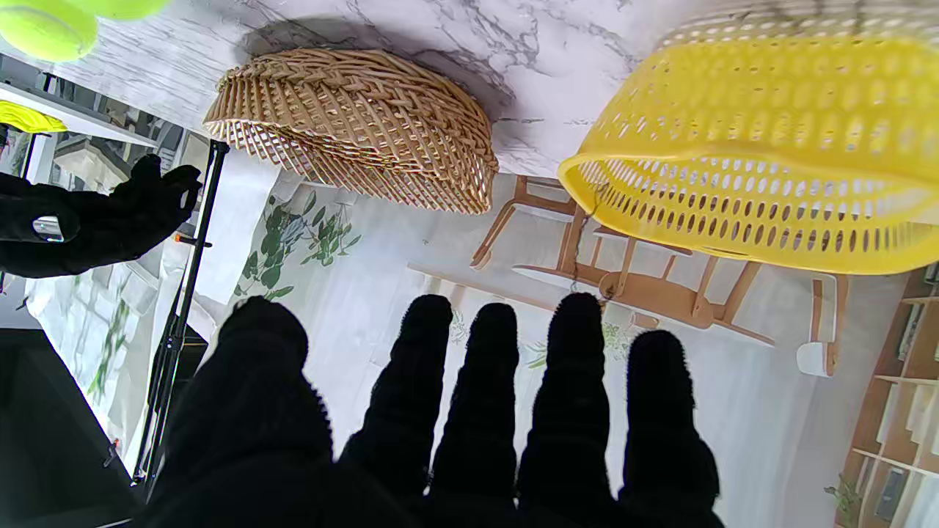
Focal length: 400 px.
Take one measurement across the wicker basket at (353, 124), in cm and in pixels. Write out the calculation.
Actual size ≈ 24.3 cm
Edges: (218, 83), (494, 153)
Apparent size = sqrt((494 - 218)^2 + (153 - 83)^2) = 285 px
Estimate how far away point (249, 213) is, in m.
1.214
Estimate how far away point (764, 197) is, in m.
0.254
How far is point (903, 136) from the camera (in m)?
0.123
